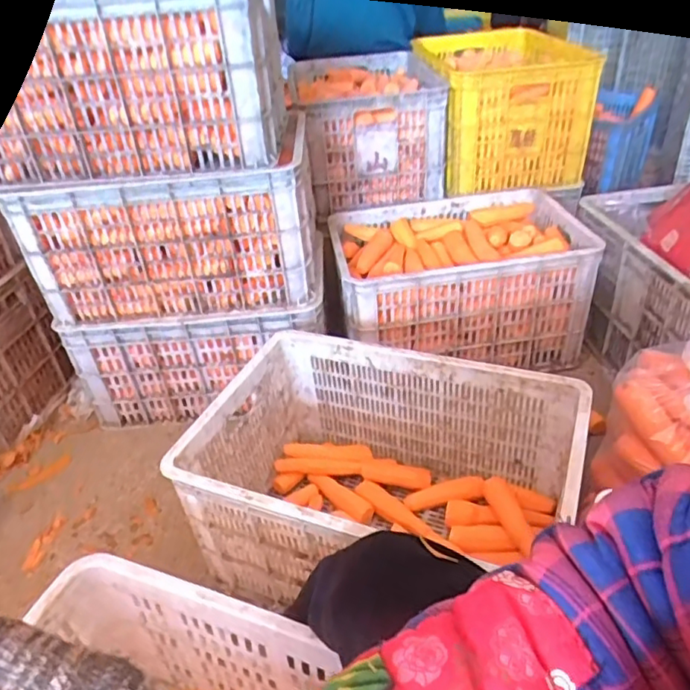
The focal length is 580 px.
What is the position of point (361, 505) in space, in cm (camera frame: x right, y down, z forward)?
(2.8, 27.6, 99.3)

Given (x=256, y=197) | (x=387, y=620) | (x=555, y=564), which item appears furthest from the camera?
(x=256, y=197)

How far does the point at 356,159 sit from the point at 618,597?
1215mm

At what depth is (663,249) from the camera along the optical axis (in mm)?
1108

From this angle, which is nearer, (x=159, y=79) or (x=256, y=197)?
(x=159, y=79)

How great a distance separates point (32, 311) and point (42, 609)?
792mm

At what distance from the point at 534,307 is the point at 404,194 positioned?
0.437 metres

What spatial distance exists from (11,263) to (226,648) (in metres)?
0.944

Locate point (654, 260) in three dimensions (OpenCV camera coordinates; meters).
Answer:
(0.576, -0.157, 1.076)

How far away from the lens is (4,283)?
3.936 feet

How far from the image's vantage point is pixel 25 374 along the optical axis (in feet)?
4.127

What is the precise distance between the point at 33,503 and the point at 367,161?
1000 mm

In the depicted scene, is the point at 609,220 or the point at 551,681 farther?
the point at 609,220

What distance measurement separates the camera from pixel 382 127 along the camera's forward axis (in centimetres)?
129.6

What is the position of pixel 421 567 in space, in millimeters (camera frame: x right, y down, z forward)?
(62, 181, 470)

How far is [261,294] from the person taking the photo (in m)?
1.078

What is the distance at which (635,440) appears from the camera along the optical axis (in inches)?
31.84

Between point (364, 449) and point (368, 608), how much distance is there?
623mm

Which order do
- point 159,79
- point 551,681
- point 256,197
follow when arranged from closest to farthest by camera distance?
point 551,681, point 159,79, point 256,197

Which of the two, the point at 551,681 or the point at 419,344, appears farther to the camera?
the point at 419,344

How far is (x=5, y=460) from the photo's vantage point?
1.190 m

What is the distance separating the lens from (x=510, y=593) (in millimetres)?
252

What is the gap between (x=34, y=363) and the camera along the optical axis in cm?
128.5
